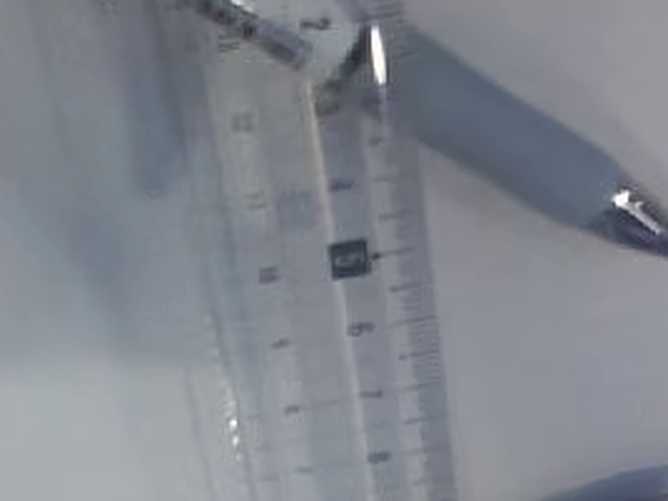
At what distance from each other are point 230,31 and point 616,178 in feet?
0.170

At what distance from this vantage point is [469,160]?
0.156 metres

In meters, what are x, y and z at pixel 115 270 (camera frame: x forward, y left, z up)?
(0.160, 0.029, -0.003)

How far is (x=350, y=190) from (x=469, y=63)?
0.070ft

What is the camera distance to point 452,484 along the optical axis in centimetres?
17.6

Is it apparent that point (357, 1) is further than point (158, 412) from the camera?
No

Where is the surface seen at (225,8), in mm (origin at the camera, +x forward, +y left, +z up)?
(144, 13, 28)

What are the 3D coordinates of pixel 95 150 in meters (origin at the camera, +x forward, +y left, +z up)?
(0.154, 0.030, 0.012)

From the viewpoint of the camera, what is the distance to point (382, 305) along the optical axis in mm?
163

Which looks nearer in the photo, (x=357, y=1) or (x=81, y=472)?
(x=357, y=1)

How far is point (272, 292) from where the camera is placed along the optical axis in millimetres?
161

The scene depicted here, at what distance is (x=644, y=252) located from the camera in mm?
167

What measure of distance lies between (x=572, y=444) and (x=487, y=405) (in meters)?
0.015

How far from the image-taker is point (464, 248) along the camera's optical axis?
0.165 metres

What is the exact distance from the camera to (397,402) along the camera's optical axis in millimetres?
170

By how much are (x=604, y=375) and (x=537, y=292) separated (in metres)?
0.017

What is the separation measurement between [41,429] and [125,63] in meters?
0.053

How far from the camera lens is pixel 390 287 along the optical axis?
0.532 feet

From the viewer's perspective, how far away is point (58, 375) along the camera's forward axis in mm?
165

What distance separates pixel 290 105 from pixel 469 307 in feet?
0.128
